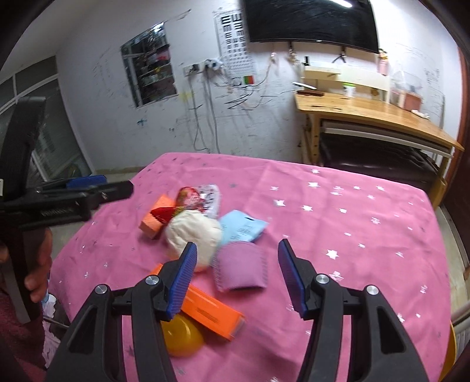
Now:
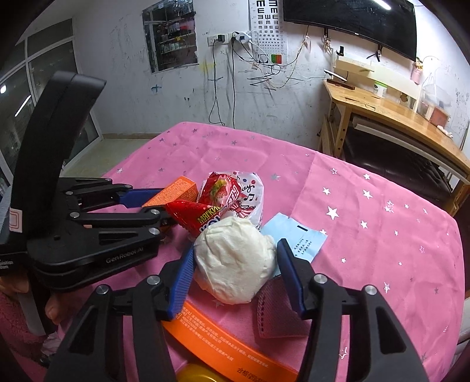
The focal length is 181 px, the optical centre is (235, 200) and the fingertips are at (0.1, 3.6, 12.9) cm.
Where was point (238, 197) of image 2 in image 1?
[199, 201]
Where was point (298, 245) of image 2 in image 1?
[243, 230]
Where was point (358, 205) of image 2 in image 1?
[303, 194]
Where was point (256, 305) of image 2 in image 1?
[212, 267]
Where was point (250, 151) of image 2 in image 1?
[216, 169]
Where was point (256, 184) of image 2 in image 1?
[214, 191]
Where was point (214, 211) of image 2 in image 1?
[181, 209]
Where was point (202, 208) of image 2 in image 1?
[173, 209]
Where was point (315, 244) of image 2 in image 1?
[257, 228]
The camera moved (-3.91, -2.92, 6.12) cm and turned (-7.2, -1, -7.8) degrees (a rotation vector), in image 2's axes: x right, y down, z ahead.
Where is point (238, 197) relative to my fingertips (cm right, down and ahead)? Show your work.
Match in image 1: (199, 201)
Lens distortion: small
Corrected for the turn = (199, 201) rotated by (7.2, 1, 7.8) degrees = (204, 174)
Parallax in x = 204 - 238 = -34 px
Pixels from centre = 204 - 235 = -31 px
Depth = (focal length * move right - pixels from centre * move ahead) / parallax = (181 * (-3.91) - (-31) * 6.12) / (-34) = (-707.71 - (-189.72)) / (-34) = -517.99 / (-34) = 15.2 cm
Right of the camera = (x - centre x) * depth / focal length = (238 - 235) * 15.2 / 181 = 0.3 cm
Down from the camera = (y - centre y) * depth / focal length = (197 - 200) * 15.2 / 181 = -0.3 cm
Offset = (right, down, depth) - fingertips = (0.3, -0.3, 15.2) - (0.1, 3.6, 12.9) = (0.2, -3.9, 2.3) cm
Is that point where the fingertips would close? no
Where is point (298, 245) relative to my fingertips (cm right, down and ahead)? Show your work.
Match in image 1: (243, 230)
Lens distortion: too large to triangulate
Depth ~ 13.2 cm
Right of the camera ~ 4.9 cm
Down from the camera ~ 3.5 cm
Offset = (right, down, depth) - fingertips = (4.9, 3.5, 13.2) - (0.1, 3.6, 12.9) = (4.8, -0.1, 0.3) cm
Is that point where the fingertips would close? maybe
